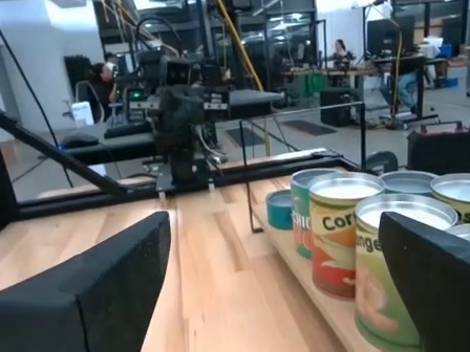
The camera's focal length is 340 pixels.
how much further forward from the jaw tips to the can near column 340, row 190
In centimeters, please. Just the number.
19
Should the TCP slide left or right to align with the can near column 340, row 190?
right
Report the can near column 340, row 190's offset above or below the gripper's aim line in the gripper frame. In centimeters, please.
down by 8
